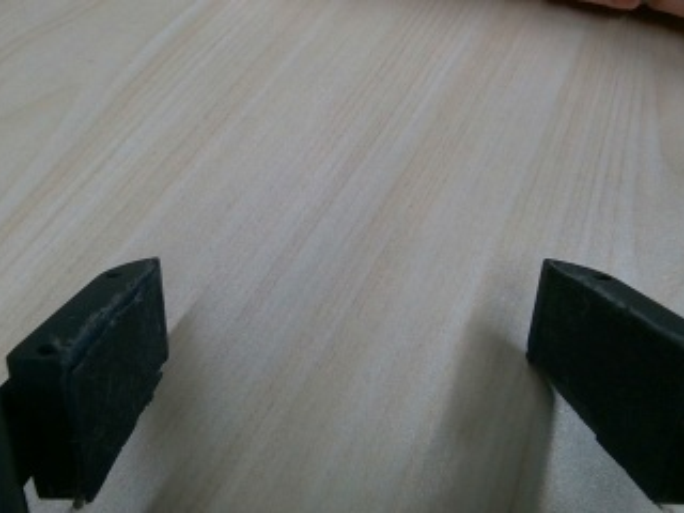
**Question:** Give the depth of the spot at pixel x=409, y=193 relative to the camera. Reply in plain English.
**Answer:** Relative to the camera, the spot at pixel x=409, y=193 sits at a depth of 12.5 cm.

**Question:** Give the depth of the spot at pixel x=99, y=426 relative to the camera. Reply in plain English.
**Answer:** Relative to the camera, the spot at pixel x=99, y=426 sits at a depth of 6.4 cm.

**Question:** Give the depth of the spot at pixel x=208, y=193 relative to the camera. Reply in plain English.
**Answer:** Relative to the camera, the spot at pixel x=208, y=193 sits at a depth of 12.0 cm.

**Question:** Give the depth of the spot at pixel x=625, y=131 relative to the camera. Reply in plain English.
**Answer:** Relative to the camera, the spot at pixel x=625, y=131 sits at a depth of 14.1 cm.

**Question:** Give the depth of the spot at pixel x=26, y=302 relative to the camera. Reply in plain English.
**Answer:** Relative to the camera, the spot at pixel x=26, y=302 sits at a depth of 10.3 cm.

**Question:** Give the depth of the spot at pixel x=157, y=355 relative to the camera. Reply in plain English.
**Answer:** Relative to the camera, the spot at pixel x=157, y=355 sits at a depth of 8.5 cm.

